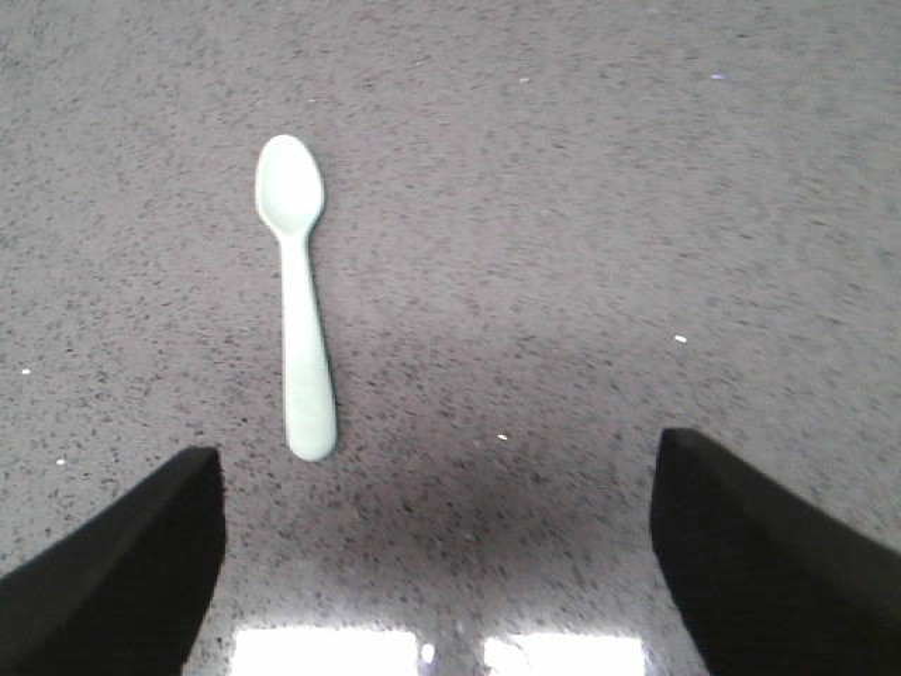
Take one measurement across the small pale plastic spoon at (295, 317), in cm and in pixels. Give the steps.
Real size ≈ 15.9 cm
Opposite edges: (286, 135), (303, 459)
Apparent size = √((303 − 286)² + (459 − 135)²) = 324 px
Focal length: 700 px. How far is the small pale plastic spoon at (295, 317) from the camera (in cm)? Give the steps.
Distance = focal length × real size / apparent size = 700 × 15.9 / 324 = 34.4 cm
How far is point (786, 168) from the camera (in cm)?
35.1
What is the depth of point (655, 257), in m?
0.34
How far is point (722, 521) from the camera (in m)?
0.09
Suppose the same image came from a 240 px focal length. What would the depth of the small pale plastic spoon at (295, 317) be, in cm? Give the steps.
Distance = focal length × real size / apparent size = 240 × 15.9 / 324 = 11.8 cm
